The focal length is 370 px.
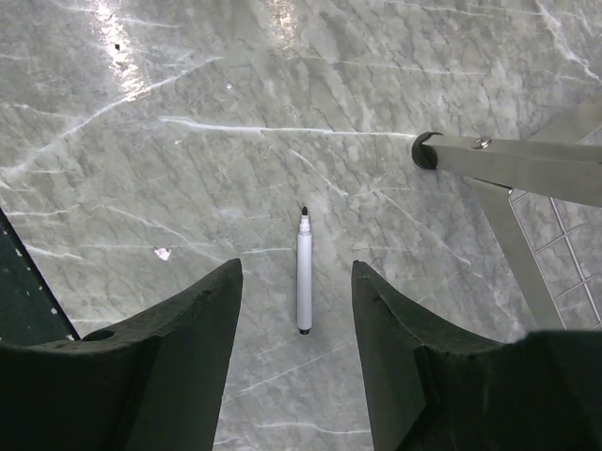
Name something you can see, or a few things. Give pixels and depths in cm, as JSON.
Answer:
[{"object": "thin white uncapped pen", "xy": [305, 287], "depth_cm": 24.7}, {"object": "steel dish-rack leg", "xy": [508, 163], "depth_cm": 15.5}]

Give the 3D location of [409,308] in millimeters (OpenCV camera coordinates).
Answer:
(26, 22, 94)

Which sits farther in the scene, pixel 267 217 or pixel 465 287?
pixel 465 287

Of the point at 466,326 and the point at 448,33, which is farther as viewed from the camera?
the point at 466,326

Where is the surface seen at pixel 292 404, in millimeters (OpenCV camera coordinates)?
(-12, 135, 275)

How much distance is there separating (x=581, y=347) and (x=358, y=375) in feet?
0.866

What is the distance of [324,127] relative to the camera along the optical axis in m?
0.223

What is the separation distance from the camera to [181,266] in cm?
23.4

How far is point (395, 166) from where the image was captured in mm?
236

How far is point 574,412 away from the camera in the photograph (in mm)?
30

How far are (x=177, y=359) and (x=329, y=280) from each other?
0.177m

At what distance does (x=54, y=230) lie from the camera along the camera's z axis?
0.712 ft

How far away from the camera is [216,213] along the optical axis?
228 mm

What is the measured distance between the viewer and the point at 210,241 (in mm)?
232

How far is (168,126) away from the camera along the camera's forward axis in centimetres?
21.1

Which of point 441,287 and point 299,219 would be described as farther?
point 441,287

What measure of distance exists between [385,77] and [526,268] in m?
0.134

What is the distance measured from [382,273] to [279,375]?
0.104 metres
